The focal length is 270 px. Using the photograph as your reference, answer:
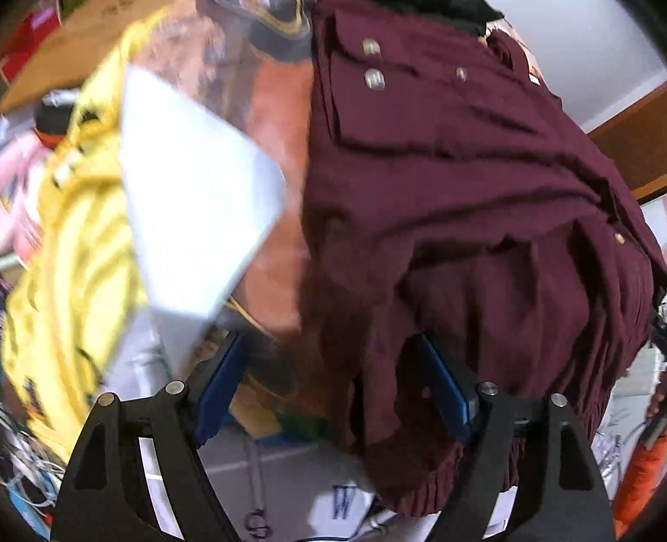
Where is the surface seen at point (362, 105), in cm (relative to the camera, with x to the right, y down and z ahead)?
(1.7, -9.4, 12.8)

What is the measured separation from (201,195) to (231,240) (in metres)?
0.026

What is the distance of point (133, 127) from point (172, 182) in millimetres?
50

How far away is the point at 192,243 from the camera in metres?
0.107

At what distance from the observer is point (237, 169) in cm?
11.4

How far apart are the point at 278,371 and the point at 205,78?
17.0cm

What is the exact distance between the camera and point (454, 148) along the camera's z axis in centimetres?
13.1

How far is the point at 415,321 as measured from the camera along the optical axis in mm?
111

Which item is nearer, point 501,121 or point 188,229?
point 188,229

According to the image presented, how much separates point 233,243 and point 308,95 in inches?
4.00

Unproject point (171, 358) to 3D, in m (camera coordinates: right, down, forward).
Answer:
(-0.075, 0.041, 0.100)

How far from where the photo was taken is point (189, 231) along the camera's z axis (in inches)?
4.21

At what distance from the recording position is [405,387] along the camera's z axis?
10.5cm

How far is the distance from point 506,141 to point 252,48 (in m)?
0.177

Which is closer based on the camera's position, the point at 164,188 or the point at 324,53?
the point at 164,188

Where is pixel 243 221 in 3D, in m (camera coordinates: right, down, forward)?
(-0.042, -0.023, 0.117)

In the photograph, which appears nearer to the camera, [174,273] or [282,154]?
[174,273]

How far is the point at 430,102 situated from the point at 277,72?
0.099 metres

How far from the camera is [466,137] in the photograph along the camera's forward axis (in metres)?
0.132

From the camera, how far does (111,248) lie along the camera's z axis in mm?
113

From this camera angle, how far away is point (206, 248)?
0.110 m
